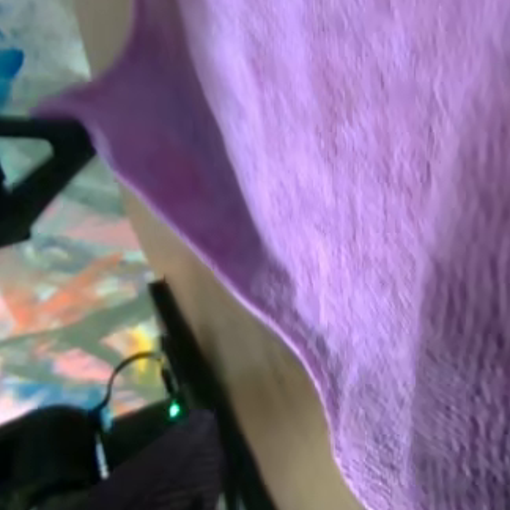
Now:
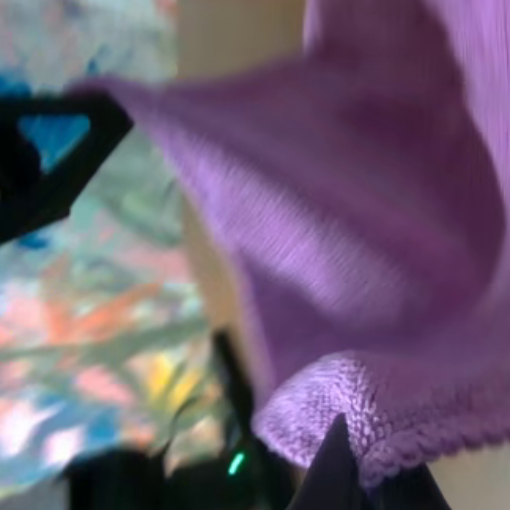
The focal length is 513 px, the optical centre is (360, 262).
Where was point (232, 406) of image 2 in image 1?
[166, 358]
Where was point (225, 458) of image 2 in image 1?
[165, 403]
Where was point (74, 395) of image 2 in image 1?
[55, 383]
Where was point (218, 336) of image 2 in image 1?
[155, 288]
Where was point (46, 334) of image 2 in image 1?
[11, 324]
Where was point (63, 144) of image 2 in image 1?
moved
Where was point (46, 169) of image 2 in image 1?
moved
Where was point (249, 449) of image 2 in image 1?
[186, 396]
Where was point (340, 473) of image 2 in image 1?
on the gripper
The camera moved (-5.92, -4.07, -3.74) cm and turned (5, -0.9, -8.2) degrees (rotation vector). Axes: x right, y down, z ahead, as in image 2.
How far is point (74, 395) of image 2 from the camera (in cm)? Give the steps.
Match in image 1: (55, 383)
Lens distortion: small
Corrected for the turn = (55, 383) rotated by (-5, 0.9, 8.2) degrees = (42, 385)
Parallax in x = 42 - 74 = -32 px
Pixels from centre = 42 - 360 = -318 px
Depth = (focal length × move right - pixels from centre × move ahead) / parallax = (513 × (-5.92) - (-318) × (-3.74)) / (-32) = (-3036.96 - 1189.32) / (-32) = -4226.28 / (-32) = 132.1 cm
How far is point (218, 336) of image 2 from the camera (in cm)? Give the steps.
Match in image 1: (155, 288)
Lens distortion: small
Corrected for the turn = (155, 288) rotated by (-5, 0.9, 8.2) degrees = (158, 304)
Parallax in x = 158 - 218 = -60 px
Pixels from centre = 158 - 360 = -202 px
Depth = (focal length × move right - pixels from centre × move ahead) / parallax = (513 × (-5.92) - (-202) × (-3.74)) / (-60) = (-3036.96 - 755.48) / (-60) = -3792.44 / (-60) = 63.2 cm
